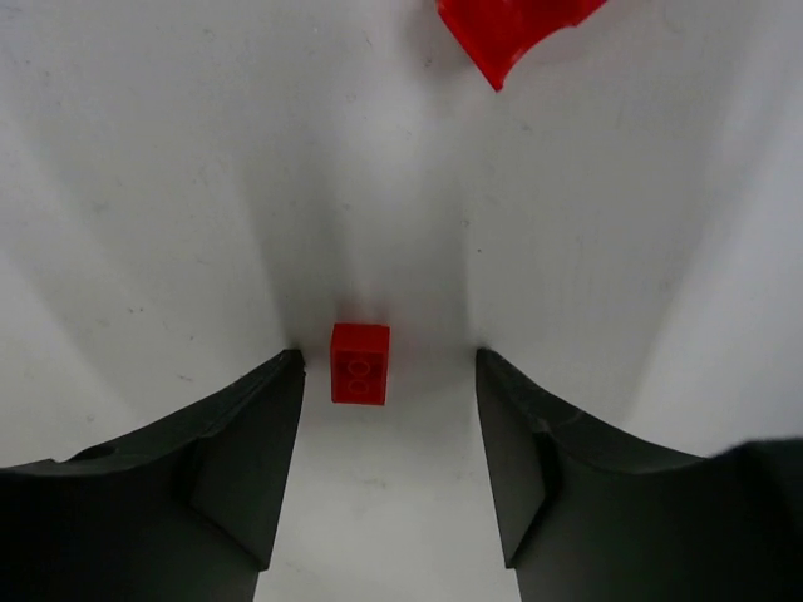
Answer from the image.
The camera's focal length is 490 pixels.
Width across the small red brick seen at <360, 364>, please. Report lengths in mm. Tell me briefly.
The true width of the small red brick seen at <360, 364> is 16 mm.
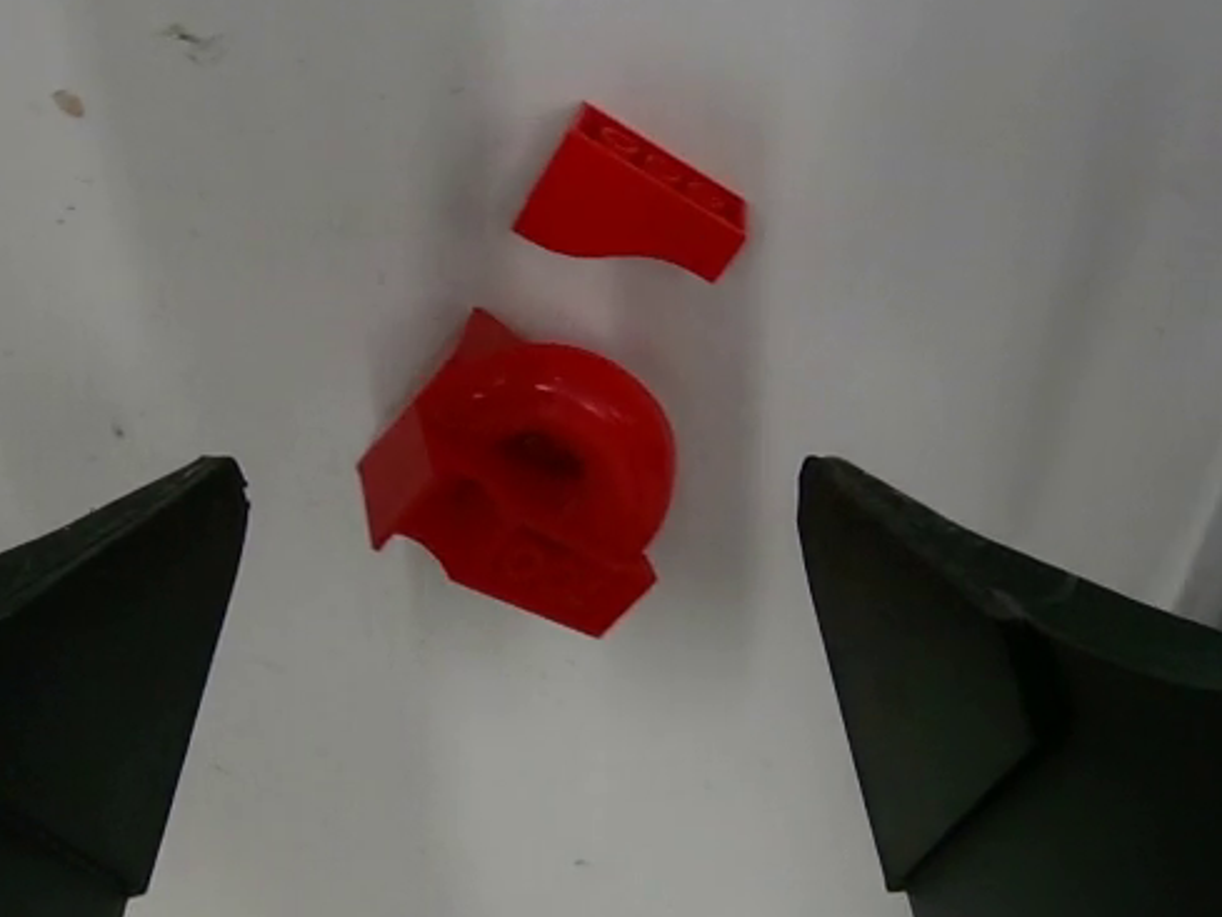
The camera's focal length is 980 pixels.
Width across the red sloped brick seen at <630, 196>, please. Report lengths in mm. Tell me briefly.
The true width of the red sloped brick seen at <630, 196> is 19 mm.
